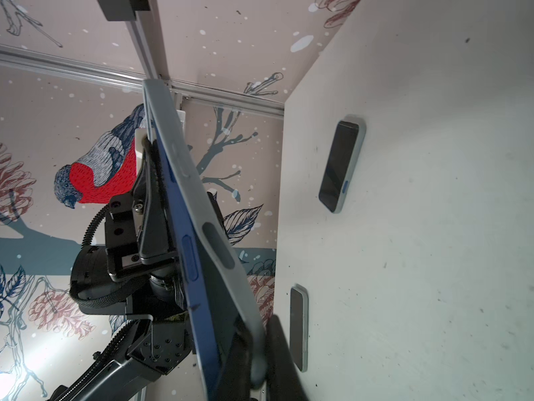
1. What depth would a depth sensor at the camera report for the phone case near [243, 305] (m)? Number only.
0.085
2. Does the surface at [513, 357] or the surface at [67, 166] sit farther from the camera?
surface at [67, 166]
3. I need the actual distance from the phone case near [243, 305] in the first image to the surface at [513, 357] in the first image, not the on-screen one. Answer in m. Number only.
0.231
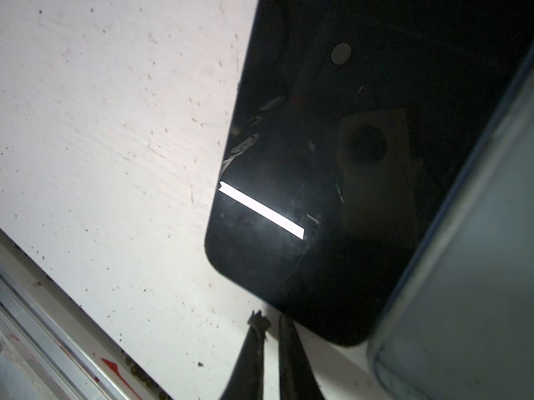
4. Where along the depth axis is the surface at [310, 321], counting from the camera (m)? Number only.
0.085
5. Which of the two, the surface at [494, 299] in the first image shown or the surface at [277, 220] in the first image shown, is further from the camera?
surface at [277, 220] in the first image shown
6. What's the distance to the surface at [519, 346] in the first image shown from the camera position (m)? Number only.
0.178
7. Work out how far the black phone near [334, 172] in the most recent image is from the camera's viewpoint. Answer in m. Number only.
0.072
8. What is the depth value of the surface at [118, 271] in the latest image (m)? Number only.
0.135
